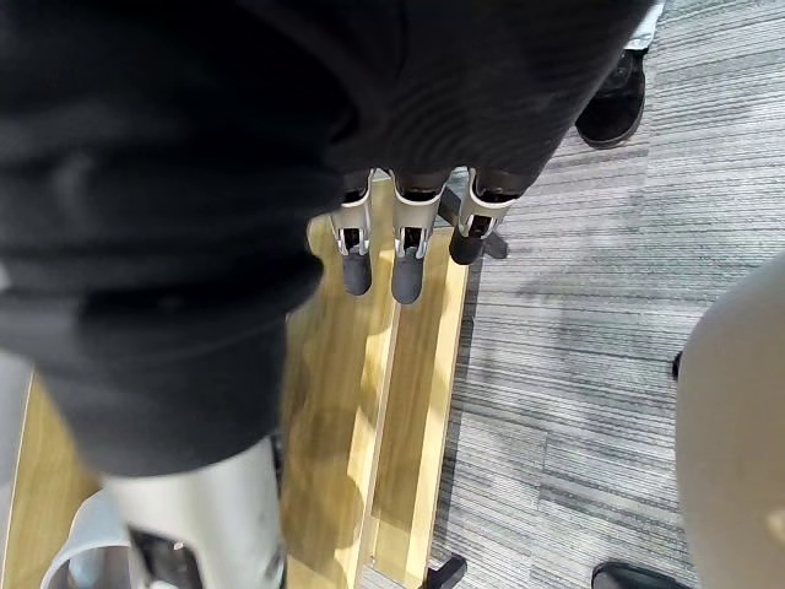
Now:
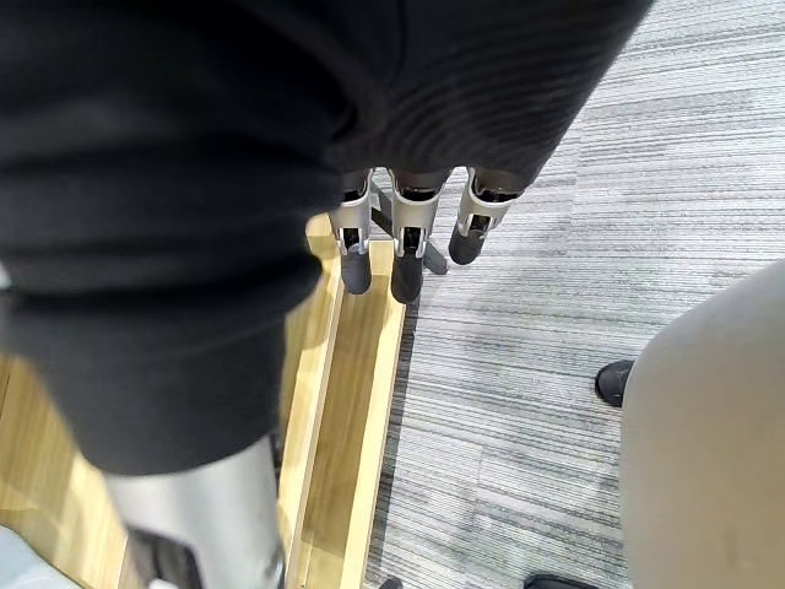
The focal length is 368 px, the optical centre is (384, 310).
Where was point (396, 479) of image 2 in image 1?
[459, 462]
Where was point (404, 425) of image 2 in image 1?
[465, 410]
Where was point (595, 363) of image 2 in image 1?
[673, 346]
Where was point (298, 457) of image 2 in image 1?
[366, 436]
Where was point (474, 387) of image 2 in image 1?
[537, 372]
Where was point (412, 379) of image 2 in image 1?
[472, 365]
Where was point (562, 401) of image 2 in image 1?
[635, 387]
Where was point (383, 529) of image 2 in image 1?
[446, 510]
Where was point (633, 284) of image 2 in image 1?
[716, 259]
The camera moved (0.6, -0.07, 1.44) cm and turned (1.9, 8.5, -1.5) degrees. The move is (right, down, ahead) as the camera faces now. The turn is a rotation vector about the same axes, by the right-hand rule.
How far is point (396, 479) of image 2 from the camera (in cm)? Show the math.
Same point in image 1: (459, 462)
Lens distortion: small
Without the rotation = (459, 462) rotated by (-1.9, -8.5, 1.5) degrees = (400, 475)
Shift in x = 400 - 396 = 4 px, too small to triangulate
Depth by eye ≈ 60.2 cm
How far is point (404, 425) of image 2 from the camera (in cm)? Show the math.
Same point in image 1: (465, 410)
Lens distortion: small
Without the rotation = (465, 410) rotated by (-1.9, -8.5, 1.5) degrees = (407, 422)
Shift in x = 407 - 404 = 3 px, too small to triangulate
Depth by eye ≈ 61.2 cm
